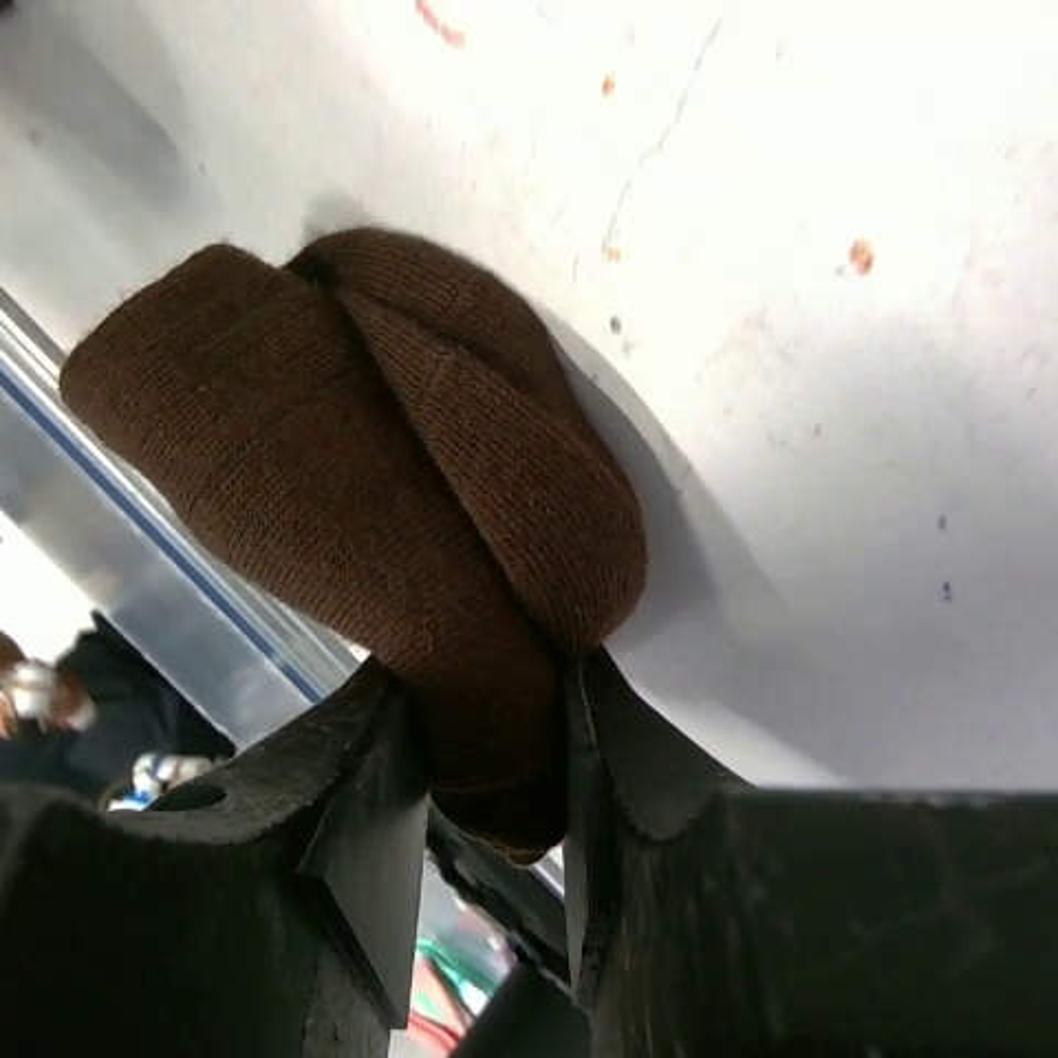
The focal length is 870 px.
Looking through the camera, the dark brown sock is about 4 inches away.
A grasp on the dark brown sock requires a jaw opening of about 2 inches.
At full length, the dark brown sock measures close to 3 inches.
